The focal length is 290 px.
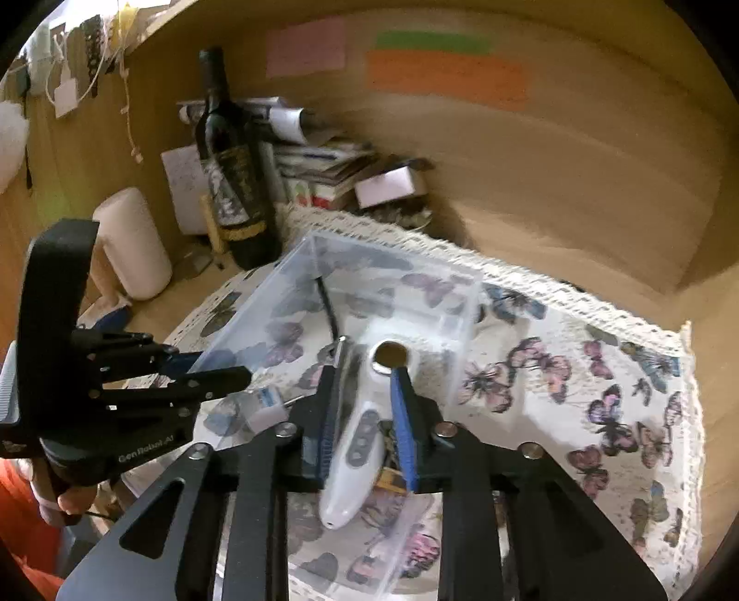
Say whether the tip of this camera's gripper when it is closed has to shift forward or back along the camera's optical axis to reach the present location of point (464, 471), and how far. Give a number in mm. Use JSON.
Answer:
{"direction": "back", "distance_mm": 68}

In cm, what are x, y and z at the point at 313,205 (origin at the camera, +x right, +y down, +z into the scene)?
(-6.0, -12.6, 33.7)

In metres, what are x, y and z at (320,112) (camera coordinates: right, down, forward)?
(-0.060, -0.288, 0.348)

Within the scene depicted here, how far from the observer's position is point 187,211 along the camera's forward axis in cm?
36.7

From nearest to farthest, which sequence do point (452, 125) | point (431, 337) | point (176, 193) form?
point (431, 337) < point (452, 125) < point (176, 193)

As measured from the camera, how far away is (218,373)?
0.515 feet

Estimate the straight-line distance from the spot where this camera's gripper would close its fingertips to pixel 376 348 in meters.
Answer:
0.082

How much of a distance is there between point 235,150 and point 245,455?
0.969ft

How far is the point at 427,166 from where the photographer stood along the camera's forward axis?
13.48 inches

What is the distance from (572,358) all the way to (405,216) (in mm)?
251

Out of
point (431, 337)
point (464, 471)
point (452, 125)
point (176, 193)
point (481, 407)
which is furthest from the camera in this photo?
point (176, 193)

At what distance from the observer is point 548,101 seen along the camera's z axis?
0.207 m

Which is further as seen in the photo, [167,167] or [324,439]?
[167,167]

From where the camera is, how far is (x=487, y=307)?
11.18 inches

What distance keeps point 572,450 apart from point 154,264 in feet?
1.688

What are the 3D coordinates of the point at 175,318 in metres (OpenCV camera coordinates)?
(-0.230, 0.014, 0.299)

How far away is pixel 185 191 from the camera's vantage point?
0.345 meters

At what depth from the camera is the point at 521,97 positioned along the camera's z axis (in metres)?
0.222

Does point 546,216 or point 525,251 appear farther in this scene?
point 525,251

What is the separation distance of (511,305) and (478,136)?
0.683 feet

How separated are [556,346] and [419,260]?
17.7 centimetres

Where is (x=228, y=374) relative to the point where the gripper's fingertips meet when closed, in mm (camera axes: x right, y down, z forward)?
(-85, 6, 34)

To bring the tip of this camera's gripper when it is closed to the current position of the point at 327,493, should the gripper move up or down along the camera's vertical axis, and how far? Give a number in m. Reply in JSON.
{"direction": "down", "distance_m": 0.084}

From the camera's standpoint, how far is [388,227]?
318 millimetres

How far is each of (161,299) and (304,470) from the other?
37.1 centimetres

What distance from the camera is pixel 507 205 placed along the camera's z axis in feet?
1.058
